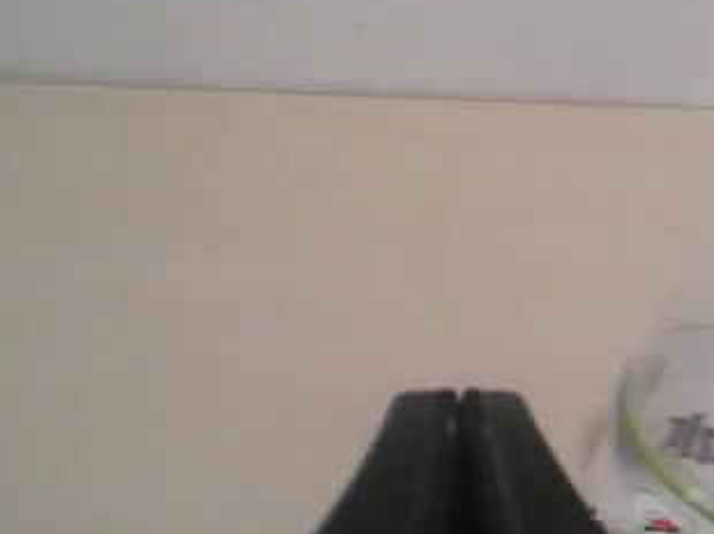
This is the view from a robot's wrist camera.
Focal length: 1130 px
Q: Less than 0.86m between the lens and point x=171, y=173?
Options: Yes | No
A: Yes
Q: How far from the camera would you say point x=187, y=311 is?
Options: 0.47m | 1.03m | 2.25m | 0.22m
A: 0.47m
Q: Along the viewing direction, how far away is point x=480, y=445?
Options: 0.06m | 0.10m
A: 0.10m
Q: From the camera, how far is point x=477, y=507?
Options: 0.09m | 0.17m
A: 0.09m
